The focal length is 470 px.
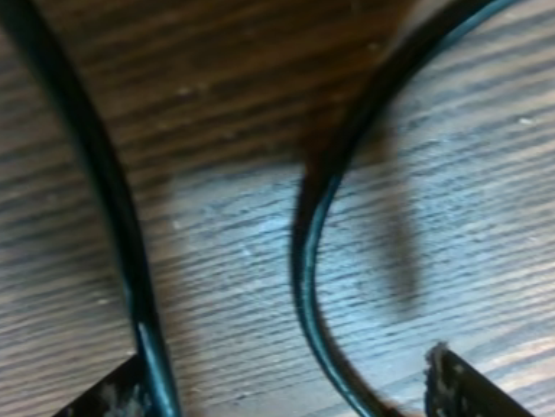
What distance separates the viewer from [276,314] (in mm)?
100

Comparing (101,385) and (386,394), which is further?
(386,394)

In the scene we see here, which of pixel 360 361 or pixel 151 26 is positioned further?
pixel 360 361

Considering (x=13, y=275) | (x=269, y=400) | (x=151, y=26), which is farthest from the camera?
(x=269, y=400)

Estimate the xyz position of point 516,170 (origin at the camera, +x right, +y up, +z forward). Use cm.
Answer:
(4.3, 0.7, 8.1)

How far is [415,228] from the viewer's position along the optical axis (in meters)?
0.09

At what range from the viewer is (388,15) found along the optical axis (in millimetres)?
66

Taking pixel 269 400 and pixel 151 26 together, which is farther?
pixel 269 400

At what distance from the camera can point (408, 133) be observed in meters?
0.08

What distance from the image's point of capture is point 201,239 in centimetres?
8.8

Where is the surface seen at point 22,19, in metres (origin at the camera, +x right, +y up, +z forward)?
(-0.035, 0.026, 0.066)

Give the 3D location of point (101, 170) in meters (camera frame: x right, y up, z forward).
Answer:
(-0.029, 0.006, 0.079)

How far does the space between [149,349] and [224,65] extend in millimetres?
59

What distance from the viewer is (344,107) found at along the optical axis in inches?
2.91

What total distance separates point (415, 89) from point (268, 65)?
0.02 metres

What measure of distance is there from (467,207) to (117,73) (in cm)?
6.4

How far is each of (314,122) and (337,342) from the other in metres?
0.05

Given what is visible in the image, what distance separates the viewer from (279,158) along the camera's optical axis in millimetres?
79

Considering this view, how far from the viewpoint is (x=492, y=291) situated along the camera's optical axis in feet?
0.32

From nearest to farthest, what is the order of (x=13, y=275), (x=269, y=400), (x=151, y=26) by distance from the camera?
1. (x=151, y=26)
2. (x=13, y=275)
3. (x=269, y=400)

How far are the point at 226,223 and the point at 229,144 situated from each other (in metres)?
0.02

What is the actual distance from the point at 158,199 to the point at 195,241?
11mm

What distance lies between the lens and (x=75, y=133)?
7.6cm
